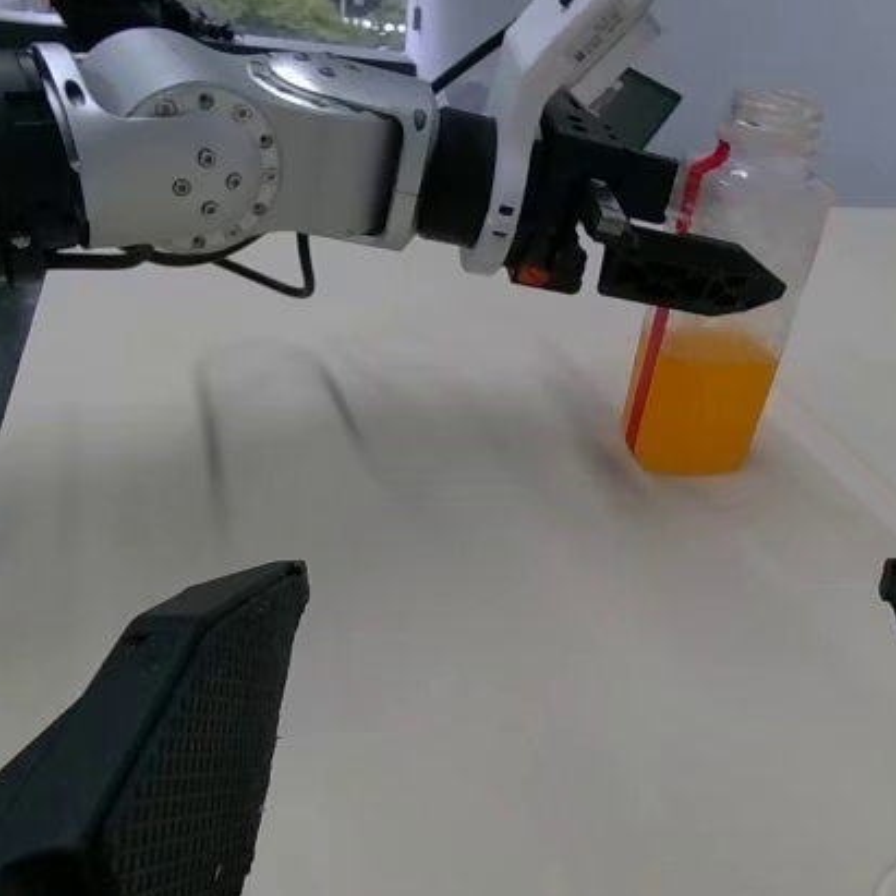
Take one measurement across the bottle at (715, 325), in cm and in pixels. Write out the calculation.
Real size ≈ 15.9 cm
Opposite edges: (668, 474), (789, 94)
Size in pixels = √((789 − 668)² + (474 − 94)²) = 399 px
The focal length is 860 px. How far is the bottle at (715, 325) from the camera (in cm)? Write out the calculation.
Depth = focal length × real size ÷ size in pixels = 860 × 15.9 ÷ 399 = 34.3 cm
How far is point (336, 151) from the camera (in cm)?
28.7
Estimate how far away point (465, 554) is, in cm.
32.8
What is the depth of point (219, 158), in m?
0.271
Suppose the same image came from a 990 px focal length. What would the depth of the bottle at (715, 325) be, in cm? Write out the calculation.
Depth = focal length × real size ÷ size in pixels = 990 × 15.9 ÷ 399 = 39.5 cm
